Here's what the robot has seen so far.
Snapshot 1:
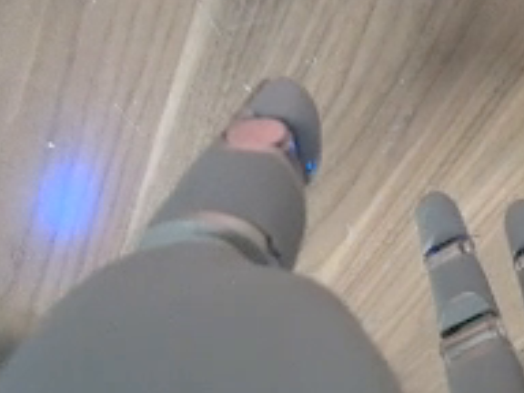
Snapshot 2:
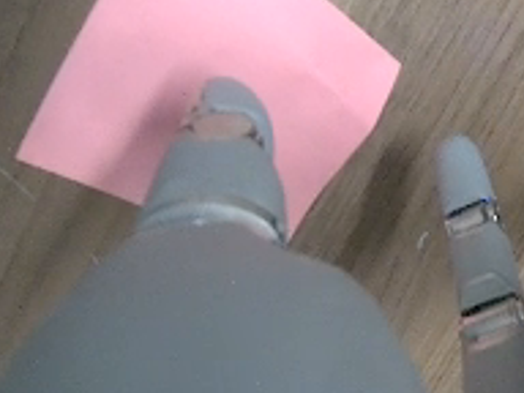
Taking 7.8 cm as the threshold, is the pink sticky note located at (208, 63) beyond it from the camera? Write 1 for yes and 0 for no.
1
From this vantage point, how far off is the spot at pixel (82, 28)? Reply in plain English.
The spot at pixel (82, 28) lies at roughly 17.7 cm from the camera.
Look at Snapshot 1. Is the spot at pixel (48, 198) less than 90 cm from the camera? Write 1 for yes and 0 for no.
1
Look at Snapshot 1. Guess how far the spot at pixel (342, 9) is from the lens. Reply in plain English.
The depth of the spot at pixel (342, 9) is 24.6 cm.
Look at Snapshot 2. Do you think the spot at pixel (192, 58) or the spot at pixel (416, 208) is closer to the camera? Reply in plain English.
For the spot at pixel (192, 58) versus the spot at pixel (416, 208), closer to the camera is the spot at pixel (192, 58).
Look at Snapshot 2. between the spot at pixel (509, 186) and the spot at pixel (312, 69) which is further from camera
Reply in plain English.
Of the spot at pixel (509, 186) and the spot at pixel (312, 69), the one with the larger depth is the spot at pixel (509, 186).
